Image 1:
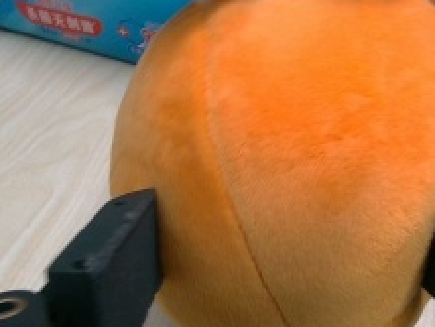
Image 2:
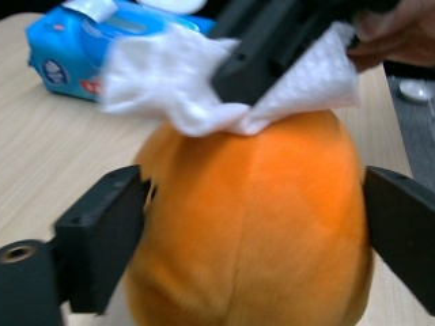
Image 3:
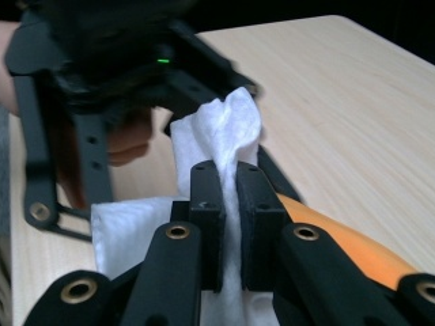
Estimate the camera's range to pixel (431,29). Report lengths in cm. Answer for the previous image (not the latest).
About 15.6 centimetres from the camera.
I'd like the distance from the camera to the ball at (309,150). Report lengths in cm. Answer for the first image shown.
Looks like 7.7 centimetres.
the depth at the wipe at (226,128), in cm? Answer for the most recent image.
The depth is 11.7 centimetres.
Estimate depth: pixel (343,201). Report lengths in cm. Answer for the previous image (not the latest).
I'd estimate 8.0 centimetres.
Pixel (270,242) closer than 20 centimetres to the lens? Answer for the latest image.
Yep
